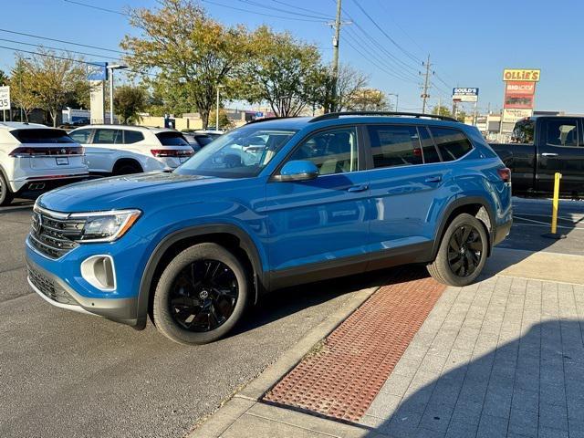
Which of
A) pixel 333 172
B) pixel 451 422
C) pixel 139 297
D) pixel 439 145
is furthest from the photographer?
pixel 439 145

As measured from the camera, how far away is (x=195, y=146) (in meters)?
16.1

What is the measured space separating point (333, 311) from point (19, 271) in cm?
376

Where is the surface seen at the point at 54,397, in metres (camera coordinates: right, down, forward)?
(-1.50, 1.13, 3.31)

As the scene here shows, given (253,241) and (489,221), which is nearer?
(253,241)

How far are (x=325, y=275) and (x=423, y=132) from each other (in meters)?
1.98

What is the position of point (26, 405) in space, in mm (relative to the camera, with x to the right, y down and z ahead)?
(-1625, 1140, 3201)

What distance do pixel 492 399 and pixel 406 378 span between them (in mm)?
549

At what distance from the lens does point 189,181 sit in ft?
14.1

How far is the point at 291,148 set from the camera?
4.53 metres

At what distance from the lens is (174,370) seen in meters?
3.71

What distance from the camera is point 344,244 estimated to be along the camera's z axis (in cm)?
474

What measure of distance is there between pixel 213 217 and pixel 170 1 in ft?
93.5

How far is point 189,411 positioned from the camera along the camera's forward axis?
124 inches

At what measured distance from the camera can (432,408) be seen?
3156 millimetres

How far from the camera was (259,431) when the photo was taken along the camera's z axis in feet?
9.48

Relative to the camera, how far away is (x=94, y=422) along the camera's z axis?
3.03m

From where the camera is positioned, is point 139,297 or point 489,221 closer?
point 139,297

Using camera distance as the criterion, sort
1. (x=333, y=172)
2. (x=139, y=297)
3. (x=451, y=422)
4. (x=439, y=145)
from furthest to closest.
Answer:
(x=439, y=145), (x=333, y=172), (x=139, y=297), (x=451, y=422)

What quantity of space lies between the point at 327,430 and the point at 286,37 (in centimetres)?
3896

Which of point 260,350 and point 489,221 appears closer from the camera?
point 260,350

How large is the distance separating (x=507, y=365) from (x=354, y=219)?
1752 mm

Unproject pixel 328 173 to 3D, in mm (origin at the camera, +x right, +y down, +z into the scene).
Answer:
(323, -405, 4695)
